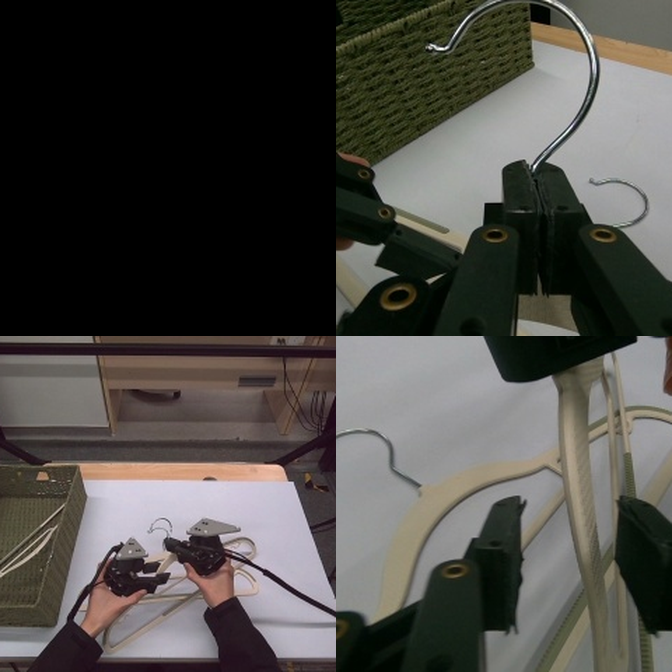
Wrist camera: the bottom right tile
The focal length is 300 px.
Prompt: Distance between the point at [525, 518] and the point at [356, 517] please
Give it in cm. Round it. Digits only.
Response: 10

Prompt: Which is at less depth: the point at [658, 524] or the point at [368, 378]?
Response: point at [658, 524]

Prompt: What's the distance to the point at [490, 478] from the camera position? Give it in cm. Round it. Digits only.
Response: 21

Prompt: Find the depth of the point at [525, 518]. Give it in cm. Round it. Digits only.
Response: 20

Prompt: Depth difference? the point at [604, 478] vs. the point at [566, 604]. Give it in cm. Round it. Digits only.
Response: 5

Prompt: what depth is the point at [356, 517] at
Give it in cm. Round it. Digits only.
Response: 19

